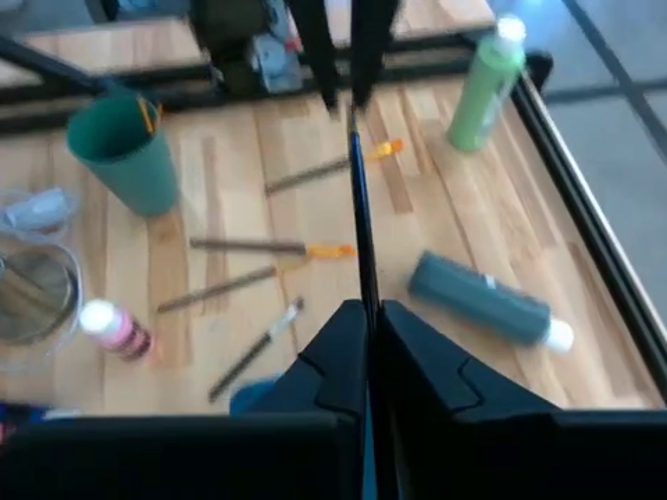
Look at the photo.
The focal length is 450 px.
> What is the depth value of the green bottle at pixel (482, 84) (millimetres)? Tell me briefly.
Roughly 484 millimetres.
> Compared with the point at (521, 338), is the point at (616, 28) closer to the camera?
No.
> How far off is the point at (309, 149) from whoever took this picture (millimetres)? Answer in a sentence.
The camera is 570 millimetres from the point at (309, 149).
> How far off is the point at (616, 28) from the green bottle at pixel (482, 84) (millimetres)? Answer in a sentence.
My estimate is 2048 millimetres.
> How much farther away does the point at (559, 243) sit than the point at (535, 402) (millimetres)? Tell me briefly.
Roughly 455 millimetres.
